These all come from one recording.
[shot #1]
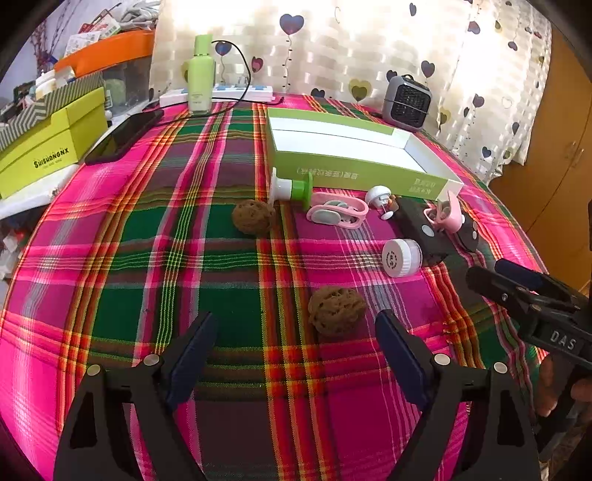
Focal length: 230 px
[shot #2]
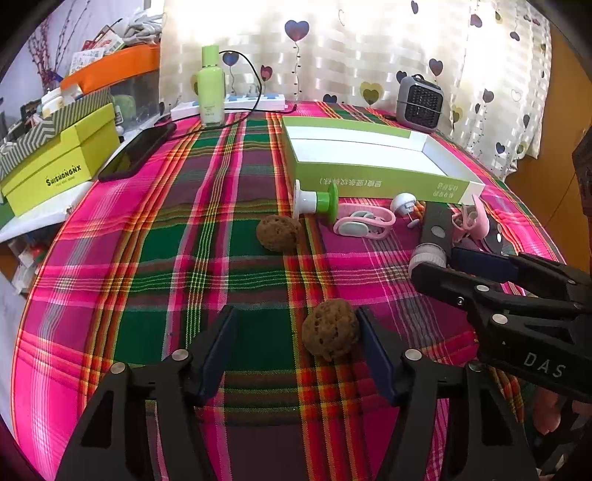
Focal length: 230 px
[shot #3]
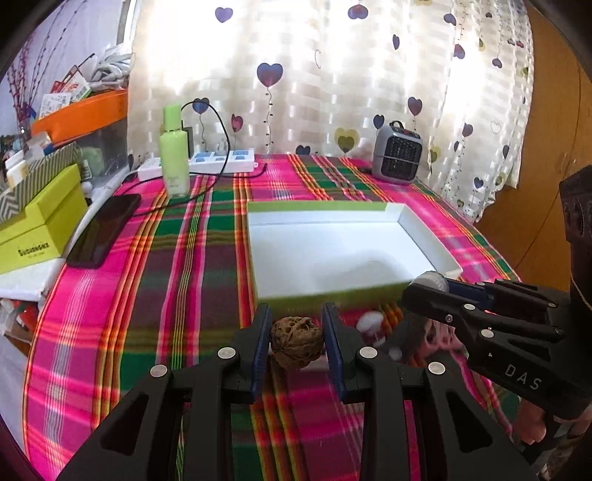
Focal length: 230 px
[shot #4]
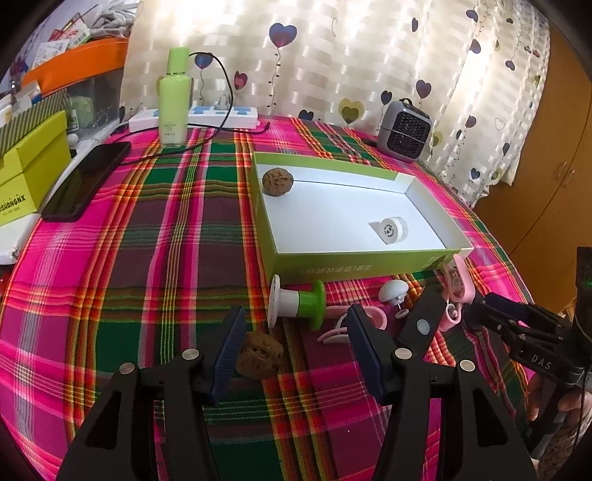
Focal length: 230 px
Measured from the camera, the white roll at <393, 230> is 217 mm away.
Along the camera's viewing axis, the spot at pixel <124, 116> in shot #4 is 346 mm out.
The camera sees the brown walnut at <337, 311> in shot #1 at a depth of 106 mm.
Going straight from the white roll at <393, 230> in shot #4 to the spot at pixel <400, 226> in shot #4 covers 9 mm.
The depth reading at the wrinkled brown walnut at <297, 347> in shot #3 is 102 mm.
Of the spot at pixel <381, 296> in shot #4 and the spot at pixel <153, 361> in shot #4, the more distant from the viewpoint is the spot at pixel <381, 296> in shot #4.
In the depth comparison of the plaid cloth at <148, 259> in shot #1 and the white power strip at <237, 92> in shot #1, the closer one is the plaid cloth.
